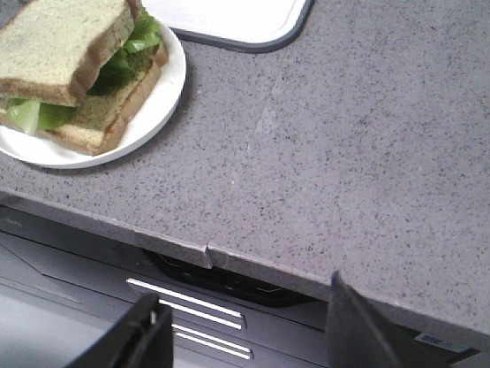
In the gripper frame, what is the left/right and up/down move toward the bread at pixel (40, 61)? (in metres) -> 0.152 m left; 0.054 m up.
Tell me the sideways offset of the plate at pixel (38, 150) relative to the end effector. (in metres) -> 0.170 m left.
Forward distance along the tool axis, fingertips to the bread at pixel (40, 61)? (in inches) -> About 9.5 in.
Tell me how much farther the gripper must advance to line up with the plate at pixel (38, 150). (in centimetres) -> About 25.3 cm.
